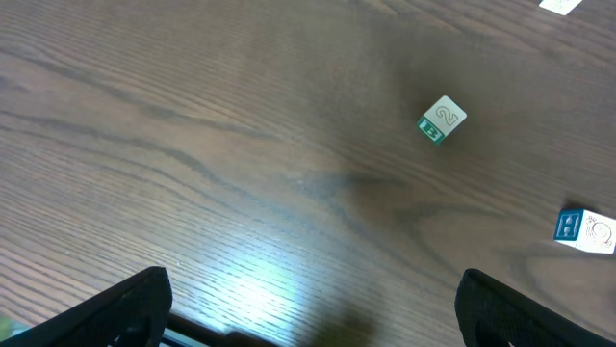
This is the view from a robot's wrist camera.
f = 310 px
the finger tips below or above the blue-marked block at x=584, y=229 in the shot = below
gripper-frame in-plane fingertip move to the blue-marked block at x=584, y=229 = 24.0 cm right, then 9.0 cm down
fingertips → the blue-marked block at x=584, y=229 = 29.7 cm
